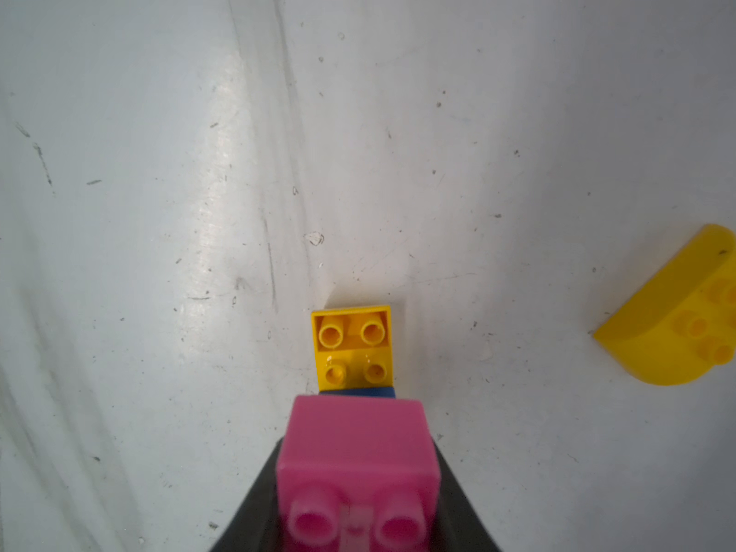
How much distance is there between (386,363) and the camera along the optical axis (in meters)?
0.12

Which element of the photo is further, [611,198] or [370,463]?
[611,198]

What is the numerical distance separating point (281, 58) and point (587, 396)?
0.646 ft

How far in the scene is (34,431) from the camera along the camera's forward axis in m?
0.14

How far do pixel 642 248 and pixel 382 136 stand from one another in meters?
0.12

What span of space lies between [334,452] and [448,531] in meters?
0.03

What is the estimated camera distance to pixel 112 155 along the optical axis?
0.12 meters

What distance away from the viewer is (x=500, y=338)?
148 mm

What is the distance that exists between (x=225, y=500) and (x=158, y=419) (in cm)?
5.4

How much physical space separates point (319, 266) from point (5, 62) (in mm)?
137

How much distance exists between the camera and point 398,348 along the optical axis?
14.5 cm

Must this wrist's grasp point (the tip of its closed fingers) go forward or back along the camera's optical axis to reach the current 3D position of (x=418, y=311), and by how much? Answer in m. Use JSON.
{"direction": "forward", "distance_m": 0.047}

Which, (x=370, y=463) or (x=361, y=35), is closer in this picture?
(x=370, y=463)

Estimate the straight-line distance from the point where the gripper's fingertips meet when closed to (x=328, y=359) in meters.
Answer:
0.04

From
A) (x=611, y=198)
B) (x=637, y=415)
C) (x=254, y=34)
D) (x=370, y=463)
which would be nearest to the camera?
(x=370, y=463)

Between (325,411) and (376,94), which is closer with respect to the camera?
(325,411)

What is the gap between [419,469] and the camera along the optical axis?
6.6cm

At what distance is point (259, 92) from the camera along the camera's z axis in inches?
4.61

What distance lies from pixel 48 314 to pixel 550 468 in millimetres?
254

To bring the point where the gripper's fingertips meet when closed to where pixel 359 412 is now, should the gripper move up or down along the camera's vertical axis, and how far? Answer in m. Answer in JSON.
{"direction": "up", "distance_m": 0.020}

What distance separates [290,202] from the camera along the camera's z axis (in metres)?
0.13

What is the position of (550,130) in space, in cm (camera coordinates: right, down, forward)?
(7.3, -5.4, 12.8)

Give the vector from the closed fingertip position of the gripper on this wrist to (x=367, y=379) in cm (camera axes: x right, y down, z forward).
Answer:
(0.4, -1.2, 2.7)

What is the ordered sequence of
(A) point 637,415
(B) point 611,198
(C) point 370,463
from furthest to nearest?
(A) point 637,415 > (B) point 611,198 > (C) point 370,463

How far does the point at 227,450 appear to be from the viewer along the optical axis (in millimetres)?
153

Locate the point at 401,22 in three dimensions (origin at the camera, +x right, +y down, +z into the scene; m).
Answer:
(0.012, -0.088, 0.115)

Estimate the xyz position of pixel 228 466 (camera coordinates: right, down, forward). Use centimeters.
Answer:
(-7.2, 9.1, 15.5)
